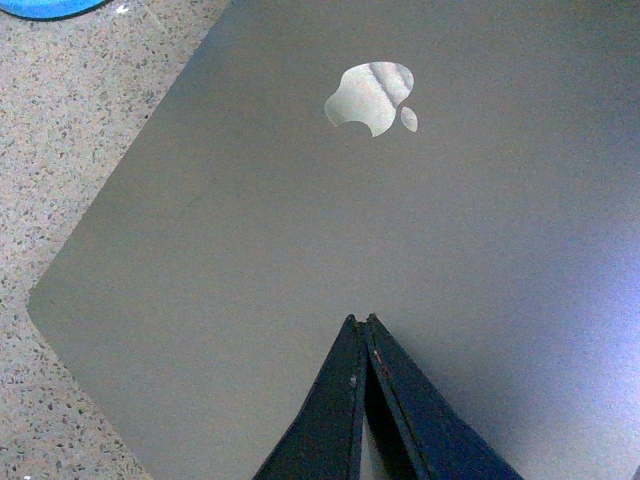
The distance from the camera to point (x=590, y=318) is 9.8 cm.
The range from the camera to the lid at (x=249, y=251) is 14.4 cm.
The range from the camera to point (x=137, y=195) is 18.0 cm.
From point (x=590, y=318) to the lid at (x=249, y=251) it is 10.4 cm.
